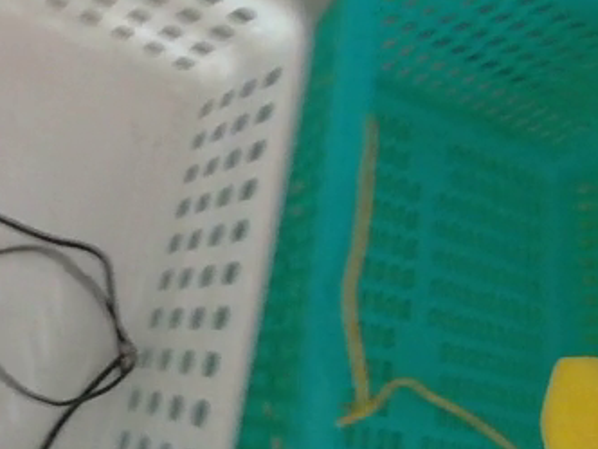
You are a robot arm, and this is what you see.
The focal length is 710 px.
Could the gripper sweep through the whole left half of the photo and hit the part of the teal basket at 577,168?
Answer:
no
Measuring x from the photo's centre, increasing to the left, is the teal basket at 577,168's horizontal error positive or negative?
Answer:
negative
